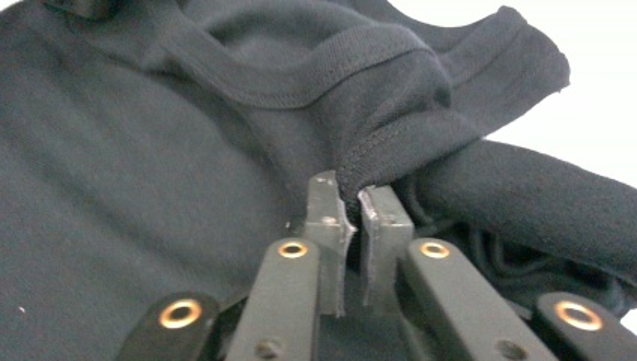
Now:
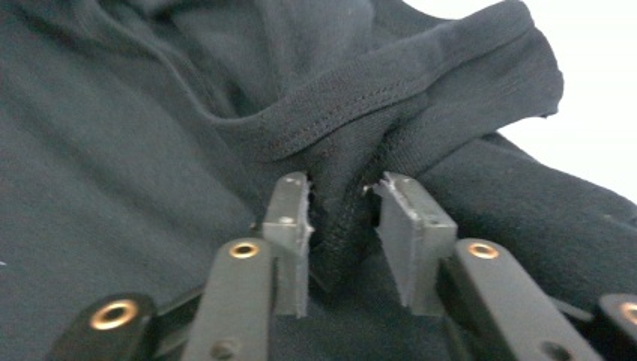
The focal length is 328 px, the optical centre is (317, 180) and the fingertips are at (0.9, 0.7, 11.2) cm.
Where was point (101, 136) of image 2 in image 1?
[114, 182]
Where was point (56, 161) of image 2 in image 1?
[73, 210]
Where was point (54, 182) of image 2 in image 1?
[73, 230]
